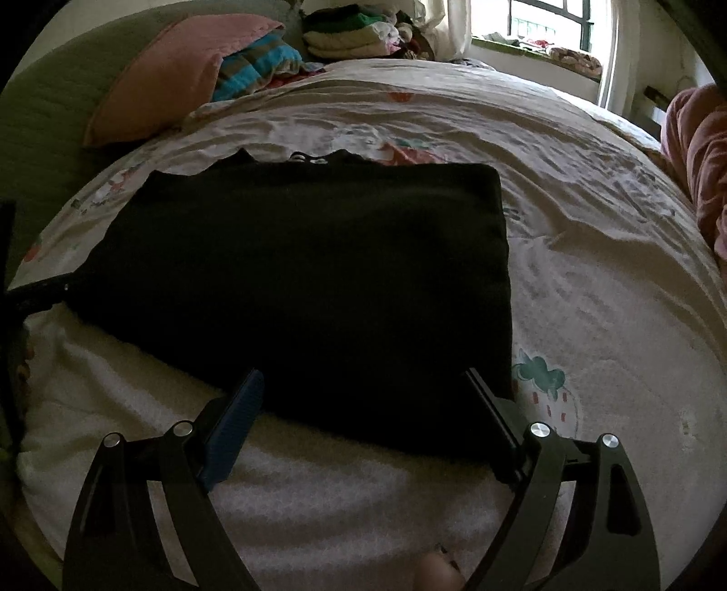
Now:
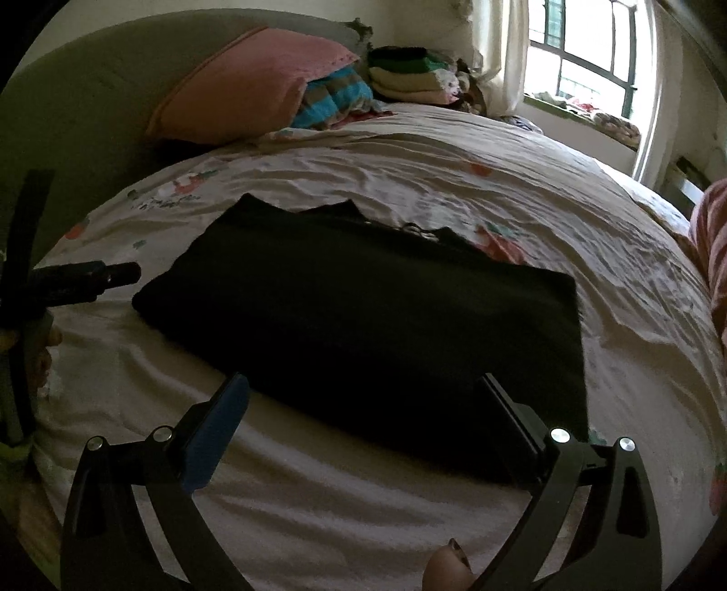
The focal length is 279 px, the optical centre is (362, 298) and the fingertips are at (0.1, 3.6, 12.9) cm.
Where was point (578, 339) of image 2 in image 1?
[500, 234]
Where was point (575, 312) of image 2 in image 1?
[496, 204]
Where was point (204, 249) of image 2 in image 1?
[120, 233]
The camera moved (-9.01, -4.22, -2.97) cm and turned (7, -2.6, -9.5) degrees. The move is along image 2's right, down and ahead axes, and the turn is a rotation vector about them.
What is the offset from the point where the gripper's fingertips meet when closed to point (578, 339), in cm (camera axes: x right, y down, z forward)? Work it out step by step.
Match in image 1: (500, 234)
Lens distortion: too large to triangulate
Depth by eye ≈ 18.6 cm
Right of the camera ≈ 18.7 cm
Down from the camera ≈ 3.6 cm
Offset = (right, down, depth) - fingertips = (18.7, 3.6, 18.6) - (0.1, 3.6, 12.9) = (18.6, 0.0, 5.7) cm
Between the fingers? no
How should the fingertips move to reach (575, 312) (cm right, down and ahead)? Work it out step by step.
Match in image 1: (496, 204)
Lens distortion: too large to triangulate
Depth by eye ≈ 20.6 cm
Right of the camera ≈ 20.1 cm
Down from the camera ≈ 1.4 cm
Offset = (right, down, depth) - fingertips = (20.1, 1.4, 20.6) - (0.1, 3.6, 12.9) = (20.0, -2.2, 7.7) cm
Between the fingers? no
